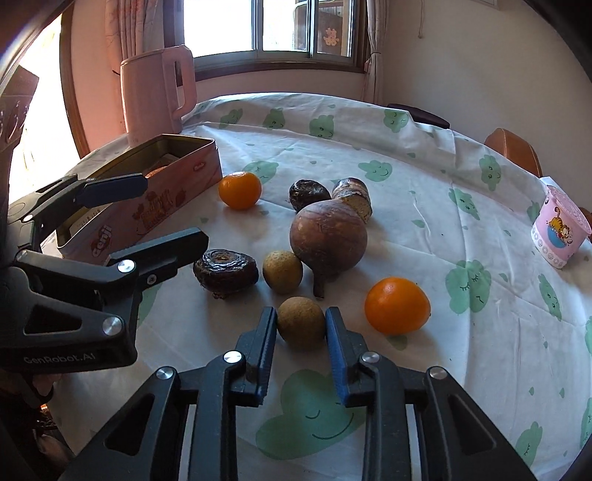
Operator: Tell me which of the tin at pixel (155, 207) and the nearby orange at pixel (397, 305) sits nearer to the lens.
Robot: The nearby orange
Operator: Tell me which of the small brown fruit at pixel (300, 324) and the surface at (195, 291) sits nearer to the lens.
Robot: The small brown fruit at pixel (300, 324)
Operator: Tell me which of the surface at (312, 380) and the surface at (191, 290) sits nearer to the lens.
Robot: The surface at (312, 380)
